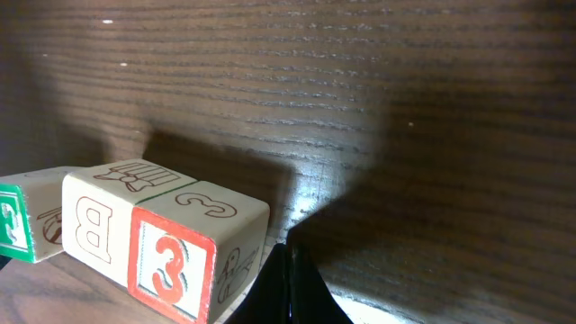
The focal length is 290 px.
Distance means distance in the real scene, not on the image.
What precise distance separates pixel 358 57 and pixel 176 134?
69mm

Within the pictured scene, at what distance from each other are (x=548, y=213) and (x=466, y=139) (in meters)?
0.025

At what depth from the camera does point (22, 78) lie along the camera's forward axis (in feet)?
0.457

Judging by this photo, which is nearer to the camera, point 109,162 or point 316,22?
point 316,22

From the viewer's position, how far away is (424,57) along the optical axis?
72 millimetres

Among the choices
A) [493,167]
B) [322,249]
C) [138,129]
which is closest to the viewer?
[493,167]

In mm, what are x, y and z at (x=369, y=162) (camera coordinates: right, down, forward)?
(24, 0, 82)

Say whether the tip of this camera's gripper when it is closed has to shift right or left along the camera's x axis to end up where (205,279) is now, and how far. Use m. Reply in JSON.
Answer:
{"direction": "left", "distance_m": 0.020}

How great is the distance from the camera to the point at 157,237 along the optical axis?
0.255 ft

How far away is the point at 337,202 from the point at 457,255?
0.034 m

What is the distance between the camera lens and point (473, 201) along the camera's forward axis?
7.4 centimetres

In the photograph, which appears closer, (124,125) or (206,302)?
(206,302)

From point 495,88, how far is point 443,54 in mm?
14

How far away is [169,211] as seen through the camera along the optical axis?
8.0 cm

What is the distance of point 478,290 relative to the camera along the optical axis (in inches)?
3.02

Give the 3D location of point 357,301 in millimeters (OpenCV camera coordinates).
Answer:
(23, 44, 91)

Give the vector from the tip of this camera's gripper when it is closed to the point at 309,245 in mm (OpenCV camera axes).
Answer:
(8, -8, -1)

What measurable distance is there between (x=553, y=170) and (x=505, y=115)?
16 millimetres

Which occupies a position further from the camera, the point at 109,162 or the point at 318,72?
the point at 109,162

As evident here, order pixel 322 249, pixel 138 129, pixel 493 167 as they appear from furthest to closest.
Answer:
1. pixel 138 129
2. pixel 322 249
3. pixel 493 167

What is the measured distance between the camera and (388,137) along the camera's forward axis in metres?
0.079

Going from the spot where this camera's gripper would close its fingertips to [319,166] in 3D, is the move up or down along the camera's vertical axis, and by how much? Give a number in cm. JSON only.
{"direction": "up", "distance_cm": 3.3}

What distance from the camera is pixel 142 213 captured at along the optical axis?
79 millimetres

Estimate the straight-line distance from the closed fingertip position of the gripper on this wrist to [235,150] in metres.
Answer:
0.042

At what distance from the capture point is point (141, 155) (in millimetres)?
116

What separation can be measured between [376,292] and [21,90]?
7.15 inches

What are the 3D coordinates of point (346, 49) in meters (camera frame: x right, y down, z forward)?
(0.017, -0.030, 0.079)
